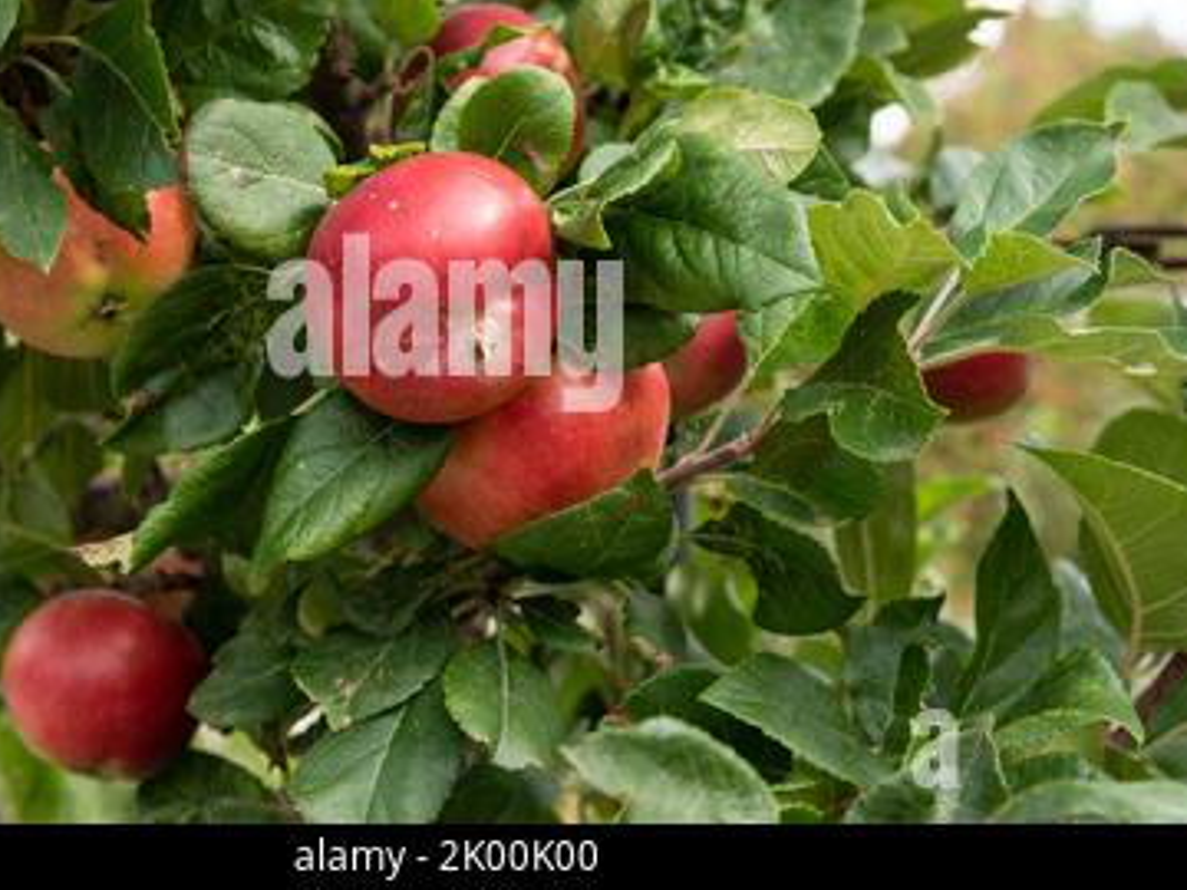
Prompt: what's the real distance the apple leaf at (674, 776) to the green leaf at (126, 110)
Use millimeters. Answer in a sentence.
Response: In the real scene, the apple leaf at (674, 776) and the green leaf at (126, 110) are separated by 275 millimetres, point to point.

Prompt: Which is closer: the green leaf at (126, 110), the apple leaf at (674, 776)? Answer in a sentence.
Response: In this photo, of the green leaf at (126, 110) and the apple leaf at (674, 776), the one closer to the camera is the apple leaf.

Prompt: Need depth of the spot at (456, 512) from the camera. Use millimeters. Answer in a sentence.
Response: The range from the camera to the spot at (456, 512) is 900 millimetres.

Prompt: I need the actual distance from the spot at (456, 512) to the spot at (140, 146), not the on-screen one. Use millimeters. Answer in a sentence.
Response: The distance of the spot at (456, 512) from the spot at (140, 146) is about 145 millimetres.

Prompt: What's the range from the camera to the spot at (1142, 347) (millimeters)? Answer in a sentence.
Response: The z-distance from the camera to the spot at (1142, 347) is 875 millimetres.

Prompt: Say the depth of the spot at (140, 146). Use millimeters. Tell me briefly.
Response: The spot at (140, 146) sits 896 millimetres from the camera.

